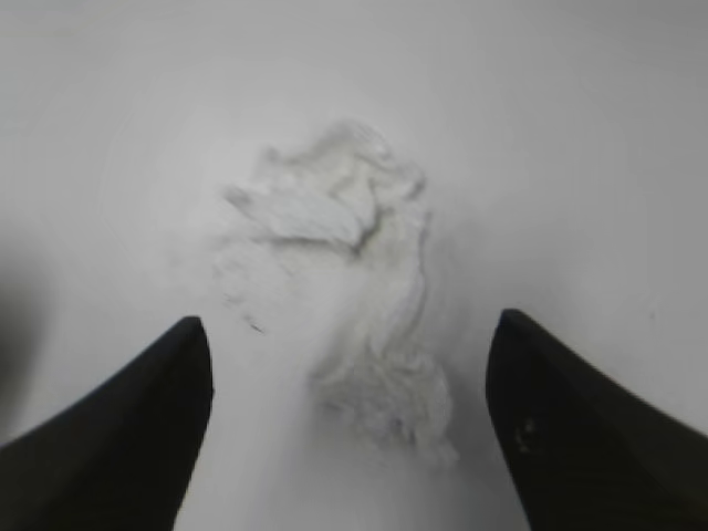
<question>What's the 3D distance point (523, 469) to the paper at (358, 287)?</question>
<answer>6 in</answer>
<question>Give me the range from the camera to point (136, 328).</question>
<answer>9 in</answer>
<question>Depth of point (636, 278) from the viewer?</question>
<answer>10 in</answer>
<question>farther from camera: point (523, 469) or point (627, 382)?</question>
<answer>point (627, 382)</answer>
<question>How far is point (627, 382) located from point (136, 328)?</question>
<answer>9 in</answer>
